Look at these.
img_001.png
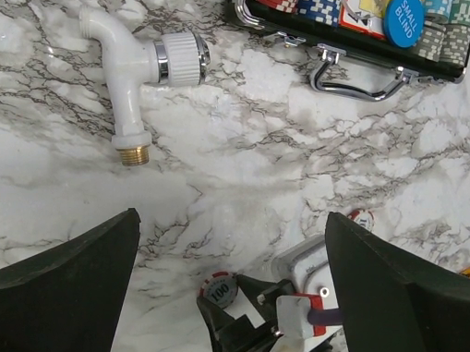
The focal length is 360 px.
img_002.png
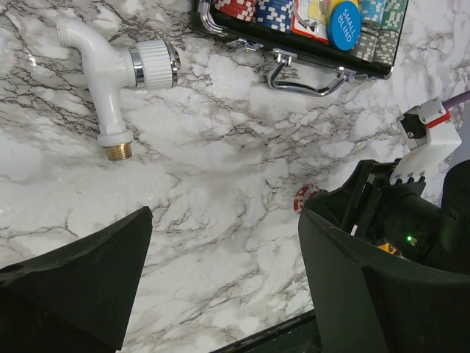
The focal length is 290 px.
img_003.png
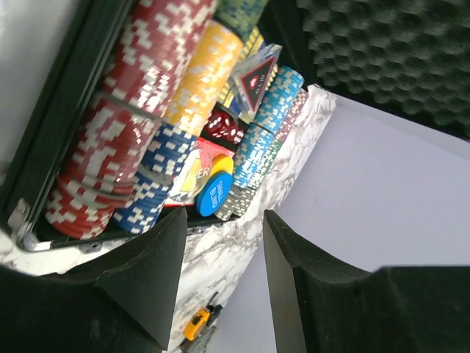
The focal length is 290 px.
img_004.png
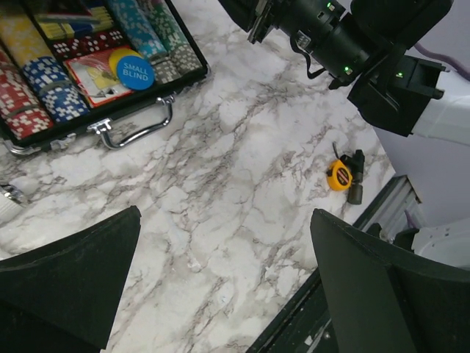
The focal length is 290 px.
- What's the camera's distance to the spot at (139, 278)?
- roughly 15.0 inches
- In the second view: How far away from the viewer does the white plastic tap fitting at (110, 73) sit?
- roughly 8.5 inches
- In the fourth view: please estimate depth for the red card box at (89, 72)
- roughly 14.4 inches
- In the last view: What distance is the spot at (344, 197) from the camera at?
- roughly 25.0 inches
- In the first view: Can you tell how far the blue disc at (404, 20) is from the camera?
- roughly 13.1 inches
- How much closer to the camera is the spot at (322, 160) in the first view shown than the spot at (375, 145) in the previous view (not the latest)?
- 14.6 inches
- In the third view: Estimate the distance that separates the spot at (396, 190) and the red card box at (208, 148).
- roughly 24.9 inches
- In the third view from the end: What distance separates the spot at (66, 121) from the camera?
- roughly 9.1 inches
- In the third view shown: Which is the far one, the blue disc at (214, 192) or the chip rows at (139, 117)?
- the blue disc
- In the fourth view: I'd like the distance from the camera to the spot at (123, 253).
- roughly 5.1 inches
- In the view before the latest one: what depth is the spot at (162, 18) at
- roughly 5.3 inches
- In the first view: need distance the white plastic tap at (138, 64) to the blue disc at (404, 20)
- roughly 9.9 inches
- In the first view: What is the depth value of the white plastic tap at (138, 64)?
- roughly 9.7 inches
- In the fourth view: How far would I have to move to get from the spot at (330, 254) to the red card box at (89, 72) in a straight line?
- roughly 14.9 inches
